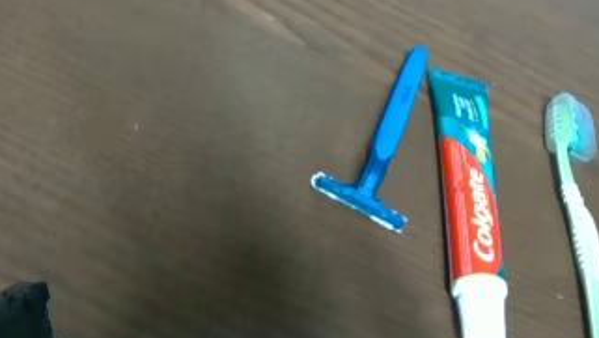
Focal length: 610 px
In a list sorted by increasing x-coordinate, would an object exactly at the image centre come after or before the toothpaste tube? before
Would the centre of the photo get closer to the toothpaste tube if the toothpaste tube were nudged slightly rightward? no
